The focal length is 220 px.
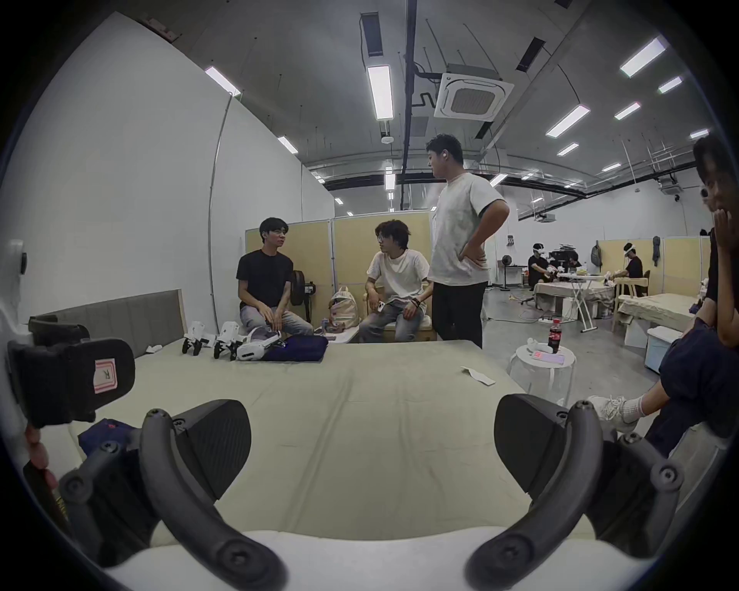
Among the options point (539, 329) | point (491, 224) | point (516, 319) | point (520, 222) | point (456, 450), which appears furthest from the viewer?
point (520, 222)

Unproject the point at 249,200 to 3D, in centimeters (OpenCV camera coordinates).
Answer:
(-145.1, -115.4, 224.6)

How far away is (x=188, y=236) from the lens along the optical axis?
1.39m

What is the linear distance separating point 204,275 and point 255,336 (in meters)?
1.15

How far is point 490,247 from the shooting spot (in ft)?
22.01

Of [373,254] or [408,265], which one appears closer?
[408,265]

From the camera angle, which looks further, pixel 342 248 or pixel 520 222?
pixel 520 222

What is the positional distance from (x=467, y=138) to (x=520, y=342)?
6.79m

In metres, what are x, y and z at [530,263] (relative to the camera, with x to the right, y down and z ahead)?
(3.382, -0.681, 3.768)

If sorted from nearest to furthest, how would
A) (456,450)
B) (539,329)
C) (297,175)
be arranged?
(456,450) < (539,329) < (297,175)

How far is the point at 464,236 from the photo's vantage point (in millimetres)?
1060

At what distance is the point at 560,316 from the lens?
2767mm

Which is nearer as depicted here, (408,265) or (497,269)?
(408,265)

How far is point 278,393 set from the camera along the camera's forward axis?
25.92 inches

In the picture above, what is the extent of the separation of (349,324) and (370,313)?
1.158ft

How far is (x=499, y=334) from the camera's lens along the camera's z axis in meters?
2.45

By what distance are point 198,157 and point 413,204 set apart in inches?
257.23

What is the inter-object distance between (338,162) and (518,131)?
18.538 feet

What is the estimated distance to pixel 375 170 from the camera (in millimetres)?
6270

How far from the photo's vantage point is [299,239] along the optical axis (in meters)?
2.15

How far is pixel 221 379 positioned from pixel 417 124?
23.835 feet

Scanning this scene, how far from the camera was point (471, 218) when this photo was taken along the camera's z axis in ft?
3.33

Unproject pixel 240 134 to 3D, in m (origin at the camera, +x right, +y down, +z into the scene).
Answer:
(-1.535, -1.923, 1.852)
